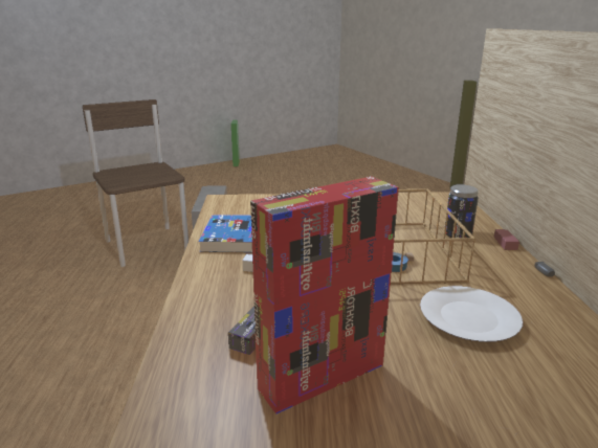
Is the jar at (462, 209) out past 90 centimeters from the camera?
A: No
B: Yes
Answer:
B
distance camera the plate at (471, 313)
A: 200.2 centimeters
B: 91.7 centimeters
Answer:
B
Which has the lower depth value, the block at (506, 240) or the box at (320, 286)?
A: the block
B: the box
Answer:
B
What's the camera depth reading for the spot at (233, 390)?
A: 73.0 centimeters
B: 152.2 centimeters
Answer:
A
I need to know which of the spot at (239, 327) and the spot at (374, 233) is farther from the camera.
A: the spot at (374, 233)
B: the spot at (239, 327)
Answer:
B
